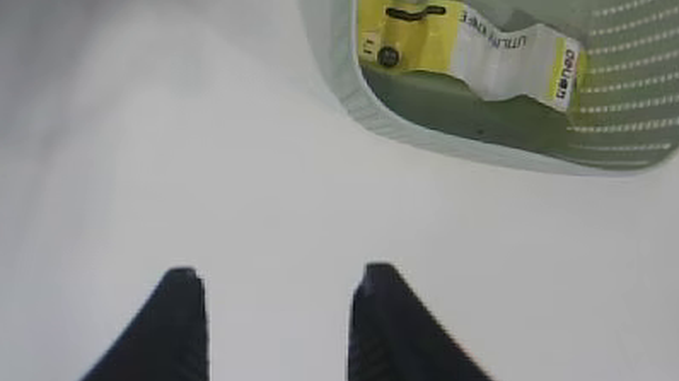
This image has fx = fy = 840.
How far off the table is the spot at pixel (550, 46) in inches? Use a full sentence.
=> The spot at pixel (550, 46) is 1.0 inches above the table.
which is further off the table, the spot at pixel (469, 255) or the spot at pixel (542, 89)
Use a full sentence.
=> The one that's higher is the spot at pixel (542, 89).
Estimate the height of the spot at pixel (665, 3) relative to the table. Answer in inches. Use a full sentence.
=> Measured up from the table, the spot at pixel (665, 3) is at 2.2 inches.
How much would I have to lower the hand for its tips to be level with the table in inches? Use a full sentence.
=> The tool tip's height over the table is 10.9 inches.
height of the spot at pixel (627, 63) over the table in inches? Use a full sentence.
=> Relative to the table, the height of the spot at pixel (627, 63) is 1.4 inches.
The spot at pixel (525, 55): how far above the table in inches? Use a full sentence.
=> The spot at pixel (525, 55) is 0.8 inches above the table.
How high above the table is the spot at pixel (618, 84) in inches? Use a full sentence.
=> The spot at pixel (618, 84) is 1.4 inches above the table.
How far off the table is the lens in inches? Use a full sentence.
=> The lens's height over the table is 15.7 inches.
